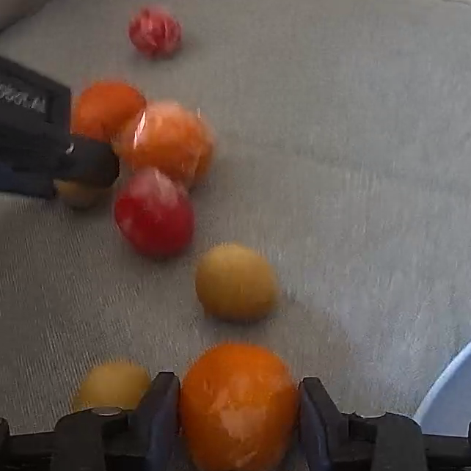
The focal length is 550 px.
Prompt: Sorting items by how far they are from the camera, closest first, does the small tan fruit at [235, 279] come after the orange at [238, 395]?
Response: yes

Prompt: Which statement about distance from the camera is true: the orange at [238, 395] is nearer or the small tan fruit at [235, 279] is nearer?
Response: the orange is nearer

